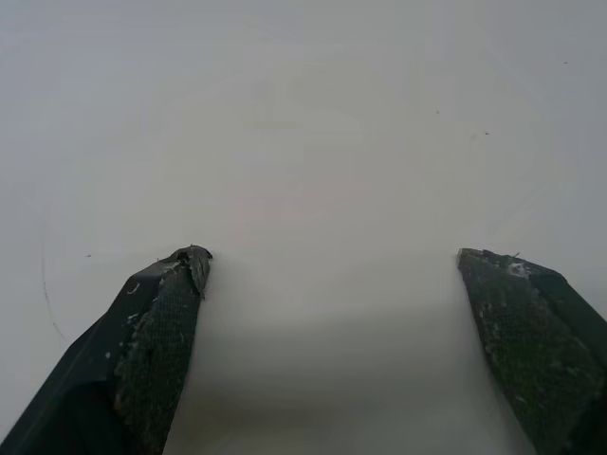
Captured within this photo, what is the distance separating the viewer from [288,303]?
0.325 ft

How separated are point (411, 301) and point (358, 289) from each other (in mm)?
14

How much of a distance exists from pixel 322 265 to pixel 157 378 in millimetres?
50

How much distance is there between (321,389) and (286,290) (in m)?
0.026

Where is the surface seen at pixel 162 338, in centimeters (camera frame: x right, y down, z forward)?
(-2.8, 2.1, 7.3)

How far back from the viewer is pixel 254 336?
96 millimetres

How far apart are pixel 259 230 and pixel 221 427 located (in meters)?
0.051

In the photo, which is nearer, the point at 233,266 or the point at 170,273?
the point at 170,273

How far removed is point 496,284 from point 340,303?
0.037m

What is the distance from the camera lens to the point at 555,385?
6.4cm

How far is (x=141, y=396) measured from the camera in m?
0.065

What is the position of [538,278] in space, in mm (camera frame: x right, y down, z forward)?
(45, 9, 72)

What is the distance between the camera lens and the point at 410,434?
85 mm

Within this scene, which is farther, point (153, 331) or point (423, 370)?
point (423, 370)

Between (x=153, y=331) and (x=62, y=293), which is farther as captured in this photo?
(x=62, y=293)

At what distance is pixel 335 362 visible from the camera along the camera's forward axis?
0.303ft

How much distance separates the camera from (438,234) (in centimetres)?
10.5

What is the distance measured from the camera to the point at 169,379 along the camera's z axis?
75 mm

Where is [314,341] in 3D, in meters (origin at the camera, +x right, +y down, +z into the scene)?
(0.002, 0.028, 0.095)

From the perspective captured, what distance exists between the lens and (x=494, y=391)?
0.291ft
